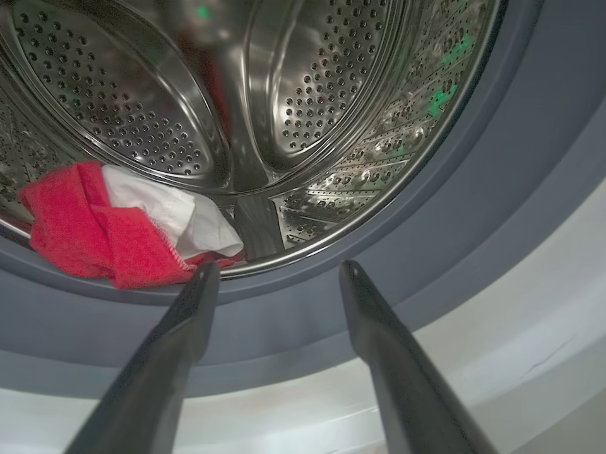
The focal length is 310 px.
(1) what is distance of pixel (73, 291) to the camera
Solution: 6.6 inches.
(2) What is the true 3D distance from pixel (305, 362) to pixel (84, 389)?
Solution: 4.4 inches.
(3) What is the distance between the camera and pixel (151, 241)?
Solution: 6.9 inches.
